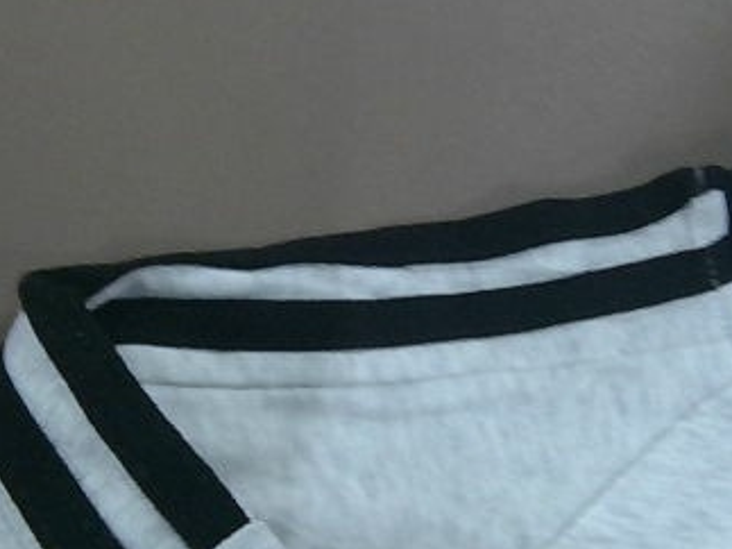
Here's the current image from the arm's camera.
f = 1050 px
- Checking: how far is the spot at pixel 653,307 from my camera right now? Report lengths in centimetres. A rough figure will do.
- Approximately 26 centimetres.
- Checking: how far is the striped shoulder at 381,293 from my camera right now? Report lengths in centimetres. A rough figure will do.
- Approximately 25 centimetres.
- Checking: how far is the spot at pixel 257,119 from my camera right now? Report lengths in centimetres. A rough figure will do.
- Approximately 25 centimetres.
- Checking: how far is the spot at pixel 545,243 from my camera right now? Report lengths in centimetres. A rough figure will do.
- Approximately 26 centimetres.
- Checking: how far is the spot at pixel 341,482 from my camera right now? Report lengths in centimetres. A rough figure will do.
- Approximately 23 centimetres.
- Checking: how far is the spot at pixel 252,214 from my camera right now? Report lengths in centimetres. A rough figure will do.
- Approximately 25 centimetres.
